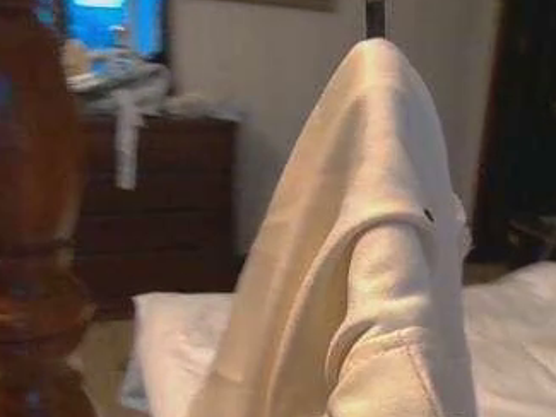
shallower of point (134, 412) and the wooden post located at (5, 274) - the wooden post located at (5, 274)
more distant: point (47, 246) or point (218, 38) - point (218, 38)
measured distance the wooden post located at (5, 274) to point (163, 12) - 10.2ft
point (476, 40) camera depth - 12.8ft
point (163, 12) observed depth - 11.0ft
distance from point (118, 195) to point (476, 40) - 7.3ft
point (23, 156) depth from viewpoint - 1.2ft
